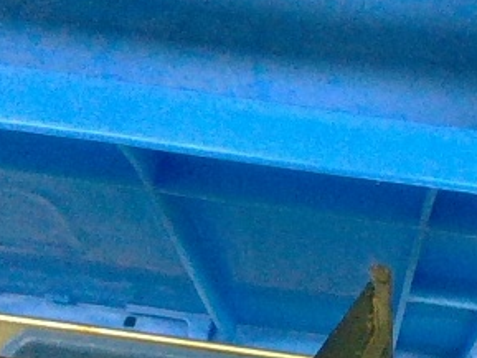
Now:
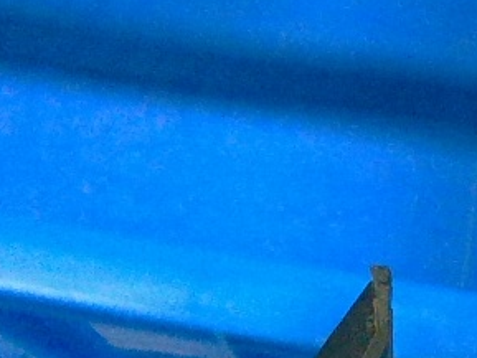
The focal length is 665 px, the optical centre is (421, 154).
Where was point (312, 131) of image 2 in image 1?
[382, 86]
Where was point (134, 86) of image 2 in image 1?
[205, 49]
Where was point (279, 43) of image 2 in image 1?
[340, 6]
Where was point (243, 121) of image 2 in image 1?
[315, 78]
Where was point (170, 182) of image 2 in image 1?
hidden
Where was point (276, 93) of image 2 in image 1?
[343, 52]
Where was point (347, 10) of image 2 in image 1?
out of view
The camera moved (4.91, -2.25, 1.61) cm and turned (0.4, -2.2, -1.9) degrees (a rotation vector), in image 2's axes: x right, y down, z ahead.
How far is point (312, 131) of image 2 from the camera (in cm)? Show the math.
In image 1: (382, 86)
Lens distortion: small
With the camera's turn undone = (382, 86) rotated by (-0.4, 2.2, 1.9) degrees = (410, 90)
Parallax in x = 410 - 312 = 98 px
Pixels from centre = 410 - 421 = -11 px
Depth = (focal length * move right - pixels from centre * move ahead) / parallax = (665 * 4.91 - (-11) * 1.61) / 98 = (3265.15 - (-17.71)) / 98 = 3282.86 / 98 = 33.5 cm
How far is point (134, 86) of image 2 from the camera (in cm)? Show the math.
In image 1: (205, 49)
Lens distortion: small
With the camera's turn undone = (205, 49) rotated by (-0.4, 2.2, 1.9) degrees = (237, 48)
Parallax in x = 237 - 134 = 103 px
Pixels from centre = 237 - 421 = -184 px
Depth = (focal length * move right - pixels from centre * move ahead) / parallax = (665 * 4.91 - (-184) * 1.61) / 103 = (3265.15 - (-296.24)) / 103 = 3561.39 / 103 = 34.6 cm
